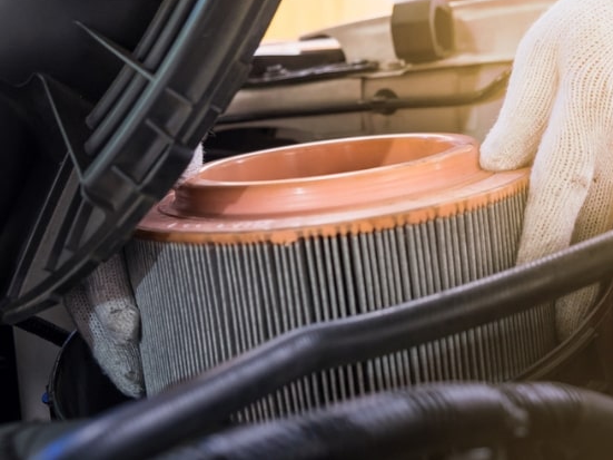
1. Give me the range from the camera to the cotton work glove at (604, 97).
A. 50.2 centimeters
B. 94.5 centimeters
A
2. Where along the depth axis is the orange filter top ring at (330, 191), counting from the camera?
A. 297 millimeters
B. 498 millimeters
B
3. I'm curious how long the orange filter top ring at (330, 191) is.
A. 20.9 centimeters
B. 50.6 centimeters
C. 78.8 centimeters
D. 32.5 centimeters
A
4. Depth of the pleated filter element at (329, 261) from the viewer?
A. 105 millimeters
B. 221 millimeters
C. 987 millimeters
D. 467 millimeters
D
